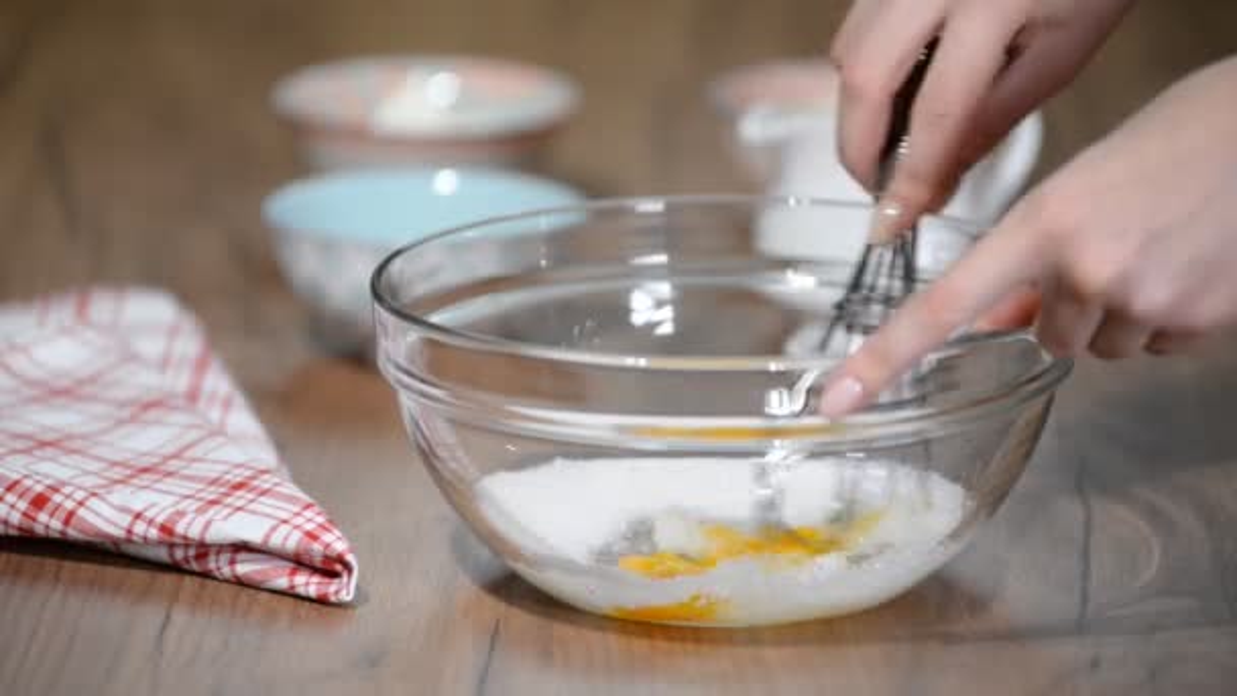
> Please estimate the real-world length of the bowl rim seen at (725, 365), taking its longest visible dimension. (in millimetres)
Approx. 219mm.
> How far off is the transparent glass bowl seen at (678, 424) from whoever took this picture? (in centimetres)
Approx. 77.9cm.
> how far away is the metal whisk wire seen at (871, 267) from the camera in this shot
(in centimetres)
Approx. 94.8cm.
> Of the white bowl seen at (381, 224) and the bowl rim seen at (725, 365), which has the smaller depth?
The bowl rim.
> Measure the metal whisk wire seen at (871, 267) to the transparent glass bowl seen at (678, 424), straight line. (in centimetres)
Approx. 19.2cm.
